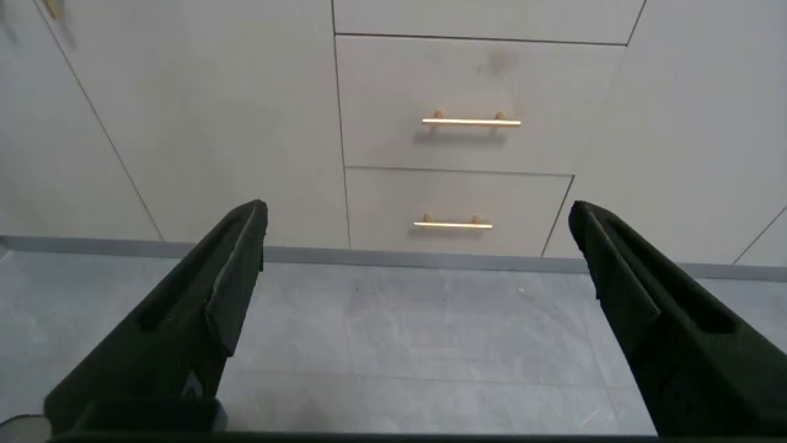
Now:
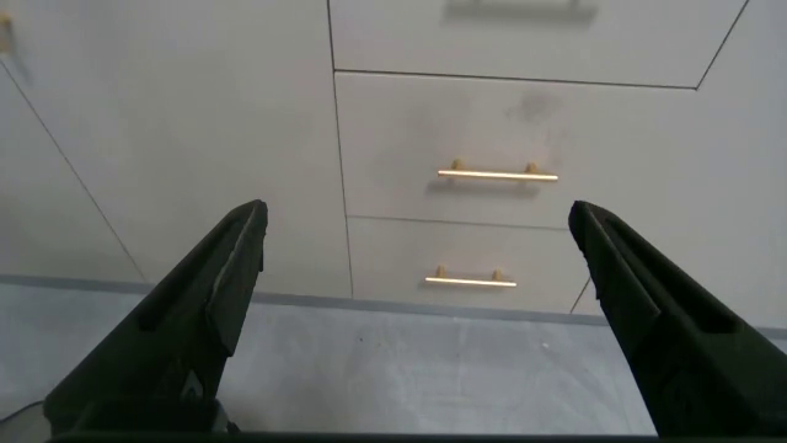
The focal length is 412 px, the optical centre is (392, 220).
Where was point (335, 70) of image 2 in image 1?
[335, 34]
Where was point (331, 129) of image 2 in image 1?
[332, 86]
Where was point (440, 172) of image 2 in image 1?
[424, 121]
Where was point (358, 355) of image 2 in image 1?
[356, 299]
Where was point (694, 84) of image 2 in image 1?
[624, 41]
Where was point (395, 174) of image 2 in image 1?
[386, 125]
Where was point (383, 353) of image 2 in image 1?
[377, 298]
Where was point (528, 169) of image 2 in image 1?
[497, 116]
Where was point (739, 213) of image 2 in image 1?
[672, 154]
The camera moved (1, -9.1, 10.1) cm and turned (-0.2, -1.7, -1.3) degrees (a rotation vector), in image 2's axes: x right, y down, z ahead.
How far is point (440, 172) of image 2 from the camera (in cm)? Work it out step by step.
Match in image 1: (424, 121)
Lens distortion: small
Without the rotation = (424, 121) rotated by (0.2, 1.7, 1.3) degrees = (439, 120)
Disparity in y = 120 − 172 = -52 px
Pixels from centre = 120 − 220 = -100 px
Depth = (focal length × move down − pixels from centre × move ahead) / disparity = (412 × (-9.1) − (-100) × 10.1) / (-52) = (-3749.2 − (-1010)) / (-52) = -2739.2 / (-52) = 52.7 cm
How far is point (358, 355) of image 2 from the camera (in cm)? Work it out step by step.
Match in image 1: (356, 299)
Lens distortion: small
Without the rotation = (356, 299) rotated by (0.2, 1.7, 1.3) degrees = (367, 297)
Disparity in y = 297 − 355 = -58 px
Pixels from centre = 297 − 220 = 77 px
Depth = (focal length × move down − pixels from centre × move ahead) / disparity = (412 × (-9.1) − 77 × 10.1) / (-58) = (-3749.2 − 777.7) / (-58) = -4526.9 / (-58) = 78.0 cm
